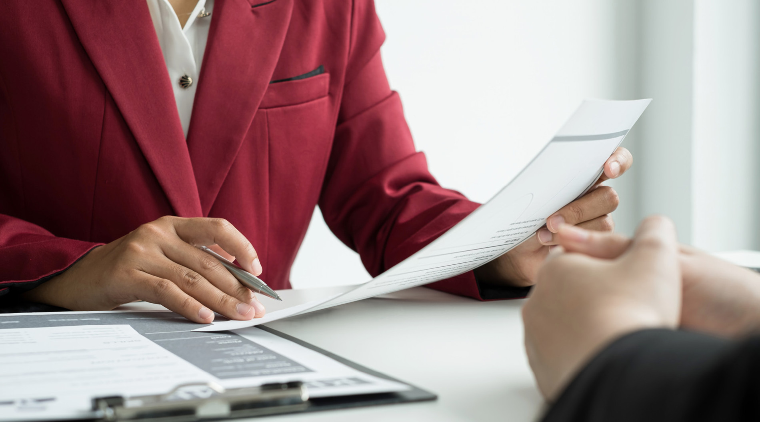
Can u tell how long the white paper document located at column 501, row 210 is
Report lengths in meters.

about 0.344 m

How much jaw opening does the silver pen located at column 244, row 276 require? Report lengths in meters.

about 0.009 m

